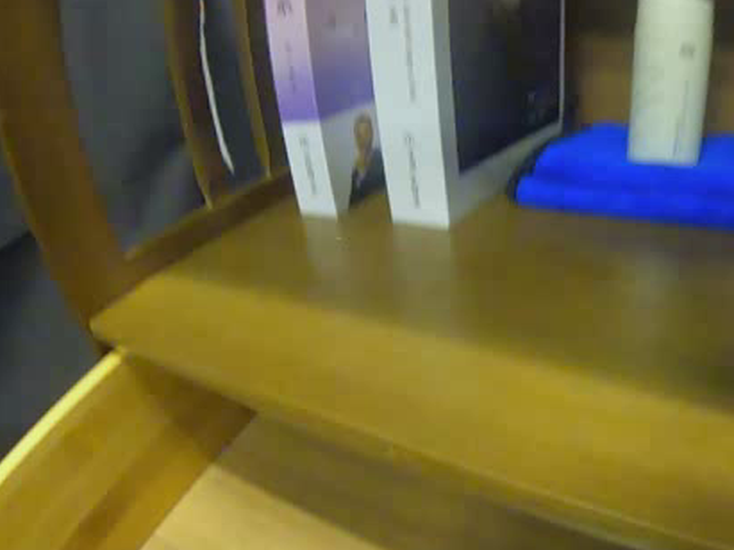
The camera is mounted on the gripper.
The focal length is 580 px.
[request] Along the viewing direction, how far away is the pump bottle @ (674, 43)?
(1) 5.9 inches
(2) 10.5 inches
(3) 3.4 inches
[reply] 2
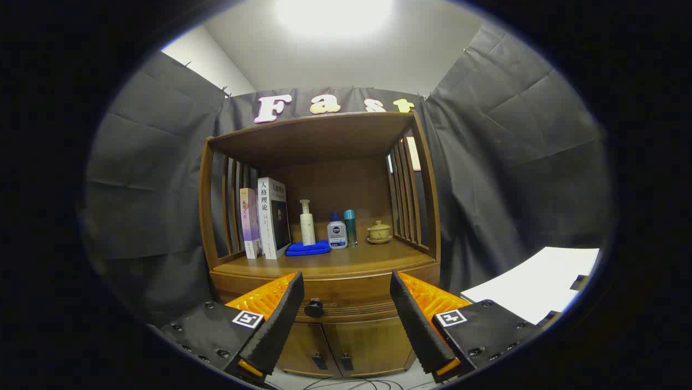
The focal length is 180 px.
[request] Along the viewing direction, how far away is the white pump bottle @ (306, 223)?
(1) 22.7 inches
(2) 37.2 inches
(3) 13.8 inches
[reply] 1
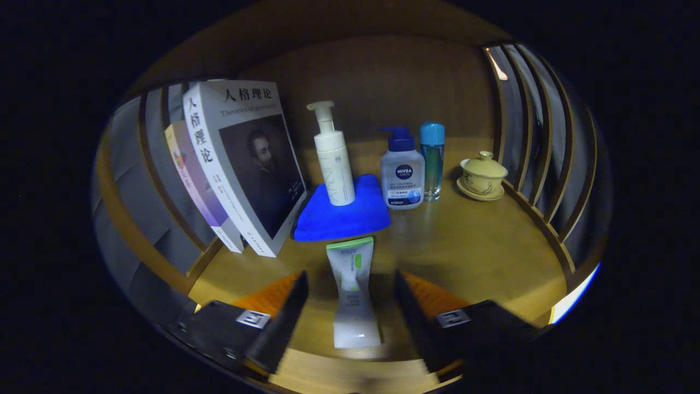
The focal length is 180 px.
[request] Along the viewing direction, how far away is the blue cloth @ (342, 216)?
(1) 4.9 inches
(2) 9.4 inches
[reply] 2
